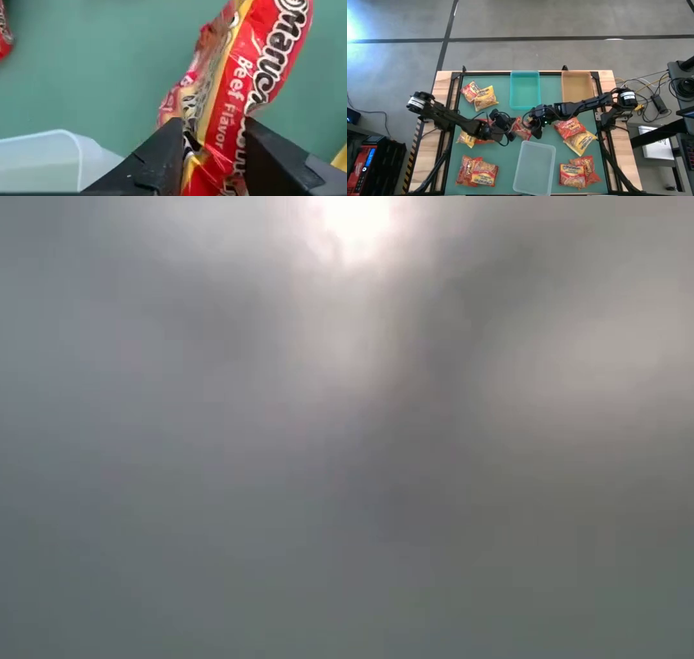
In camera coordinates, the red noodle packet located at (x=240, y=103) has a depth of 0.097 m.
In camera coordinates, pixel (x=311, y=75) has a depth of 0.188 m.
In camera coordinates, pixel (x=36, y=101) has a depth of 0.285 m.
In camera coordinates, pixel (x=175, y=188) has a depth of 0.077 m.
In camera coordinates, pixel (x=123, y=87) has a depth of 0.248 m.
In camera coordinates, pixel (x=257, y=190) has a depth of 0.087 m.
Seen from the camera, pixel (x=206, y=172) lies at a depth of 0.096 m.
